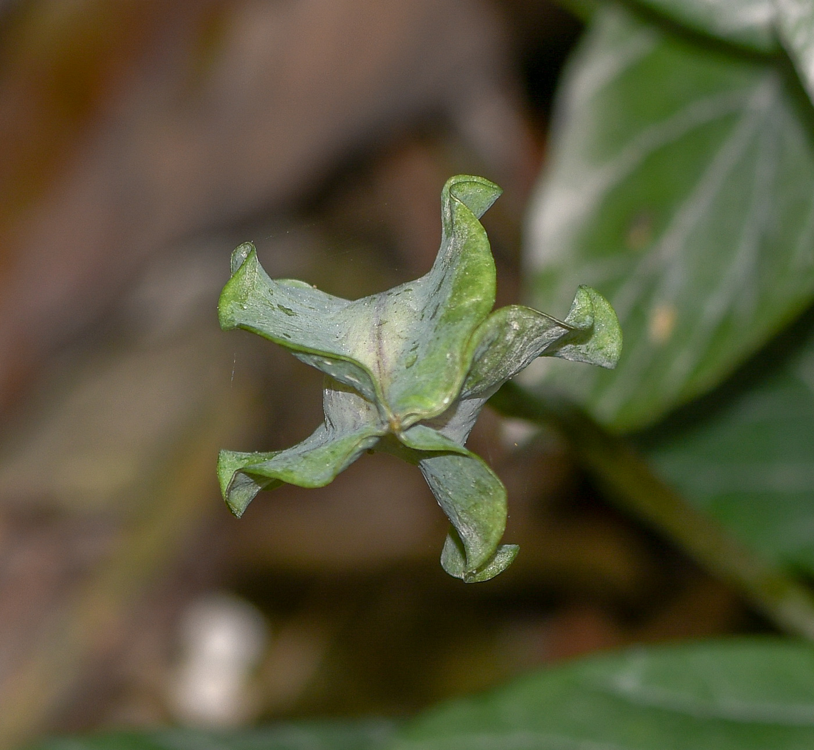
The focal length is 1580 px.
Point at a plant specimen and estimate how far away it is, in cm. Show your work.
Pixel: (413, 374)
Endpoints: (221, 452), (611, 312)
Size in pixels = sqrt((611 - 221)^2 + (452 - 312)^2) = 414 px
Actual size: about 3.0 cm
Distance from the camera = focal length * actual size / size in pixels = 1580 * 3.0 / 414 = 11.4 cm
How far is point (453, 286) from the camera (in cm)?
11.3
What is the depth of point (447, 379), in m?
0.108
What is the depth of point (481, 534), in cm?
11.4
